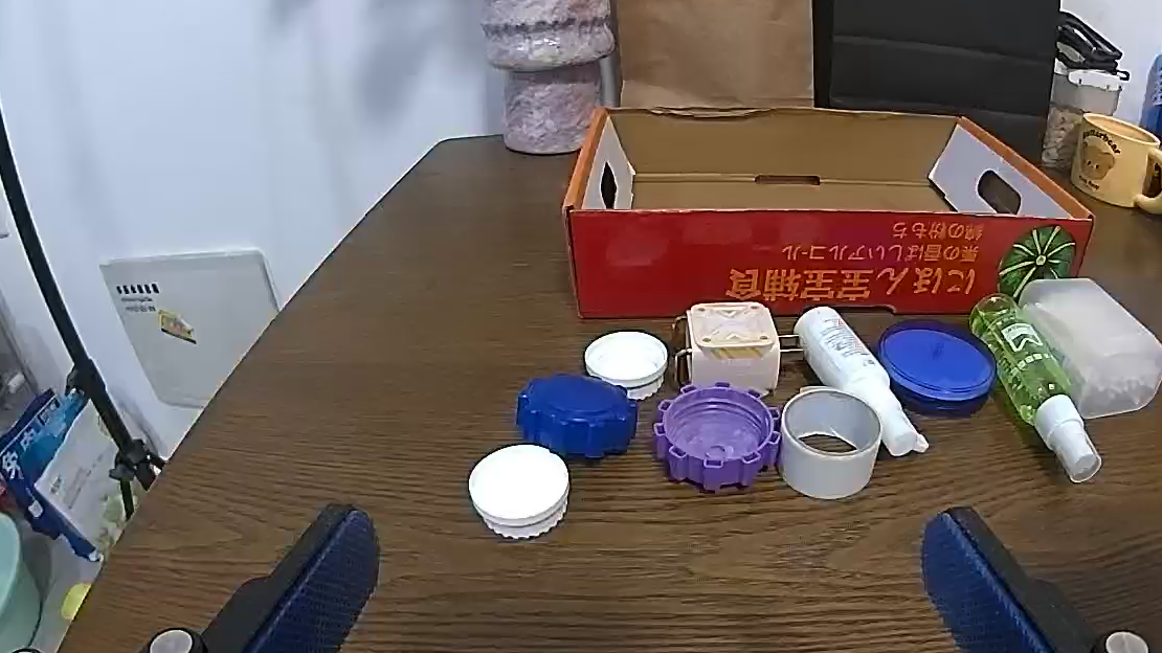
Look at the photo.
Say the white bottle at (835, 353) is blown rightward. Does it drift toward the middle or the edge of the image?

the edge

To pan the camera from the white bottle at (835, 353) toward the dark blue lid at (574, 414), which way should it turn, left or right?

left

